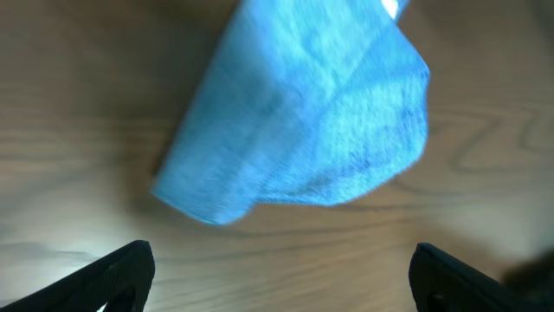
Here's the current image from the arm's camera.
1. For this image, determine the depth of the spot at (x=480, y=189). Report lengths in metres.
0.34 metres.
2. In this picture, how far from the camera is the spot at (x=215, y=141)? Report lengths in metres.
0.19 metres.
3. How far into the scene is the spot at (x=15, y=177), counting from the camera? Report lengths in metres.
0.15 metres.
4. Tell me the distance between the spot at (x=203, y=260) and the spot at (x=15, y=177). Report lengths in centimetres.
12 centimetres.
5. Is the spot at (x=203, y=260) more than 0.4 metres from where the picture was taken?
No.
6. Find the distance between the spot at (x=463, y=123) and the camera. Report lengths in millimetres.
328 millimetres.
